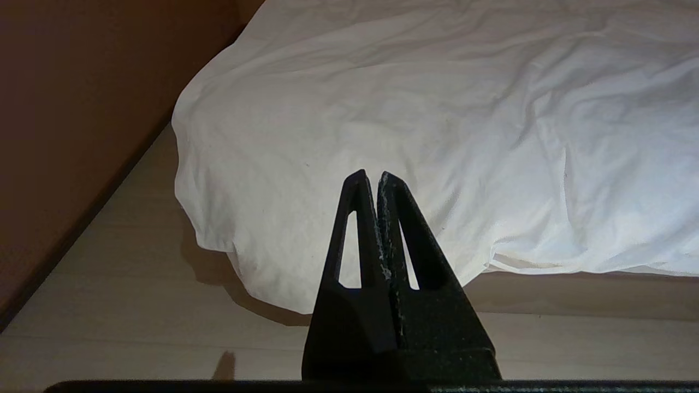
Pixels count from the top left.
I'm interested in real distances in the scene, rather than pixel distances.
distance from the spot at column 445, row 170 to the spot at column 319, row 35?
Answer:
40.9 centimeters.
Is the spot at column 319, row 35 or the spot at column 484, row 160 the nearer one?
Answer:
The spot at column 484, row 160.
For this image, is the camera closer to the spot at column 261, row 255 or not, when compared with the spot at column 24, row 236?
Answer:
Yes.
